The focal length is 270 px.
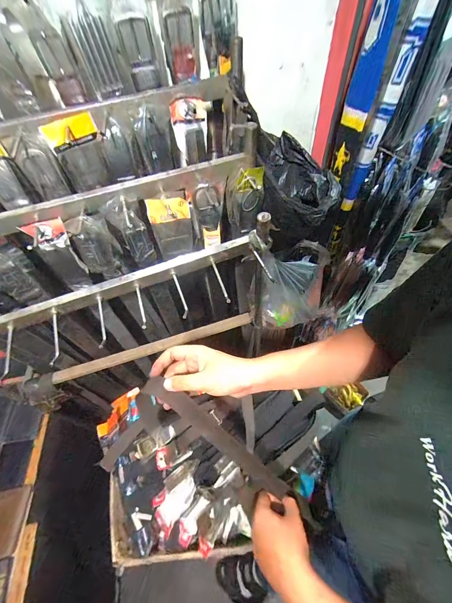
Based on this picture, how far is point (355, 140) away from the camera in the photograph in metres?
0.538

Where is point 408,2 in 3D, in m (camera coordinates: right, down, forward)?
(0.259, -0.424, 0.377)

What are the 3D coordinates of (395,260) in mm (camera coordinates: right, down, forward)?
(571, -137, 892)

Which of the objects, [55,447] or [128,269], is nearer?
[128,269]

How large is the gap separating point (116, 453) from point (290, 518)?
0.453m

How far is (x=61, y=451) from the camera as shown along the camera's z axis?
836 mm

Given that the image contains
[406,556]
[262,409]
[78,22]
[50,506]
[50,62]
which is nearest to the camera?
[406,556]

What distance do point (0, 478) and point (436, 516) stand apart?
1.016m

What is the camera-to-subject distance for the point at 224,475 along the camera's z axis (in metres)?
0.569

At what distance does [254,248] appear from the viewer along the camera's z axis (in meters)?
0.481

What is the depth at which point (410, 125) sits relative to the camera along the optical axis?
572mm

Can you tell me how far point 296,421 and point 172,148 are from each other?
667 millimetres

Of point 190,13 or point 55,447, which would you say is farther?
point 55,447

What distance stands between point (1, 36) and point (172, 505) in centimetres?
89.1

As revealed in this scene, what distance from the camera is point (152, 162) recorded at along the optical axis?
1.693 ft

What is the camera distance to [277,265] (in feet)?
1.762

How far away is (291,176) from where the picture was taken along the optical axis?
20.37 inches

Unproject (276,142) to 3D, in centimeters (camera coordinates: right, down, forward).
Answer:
(10.6, -33.0, 55.2)

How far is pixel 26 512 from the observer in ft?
2.298

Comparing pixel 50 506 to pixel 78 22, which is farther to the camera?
pixel 50 506

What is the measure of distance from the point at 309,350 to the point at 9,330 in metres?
0.491

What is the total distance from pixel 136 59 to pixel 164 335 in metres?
0.578

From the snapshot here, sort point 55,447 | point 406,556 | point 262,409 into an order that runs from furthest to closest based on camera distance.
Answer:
1. point 55,447
2. point 262,409
3. point 406,556
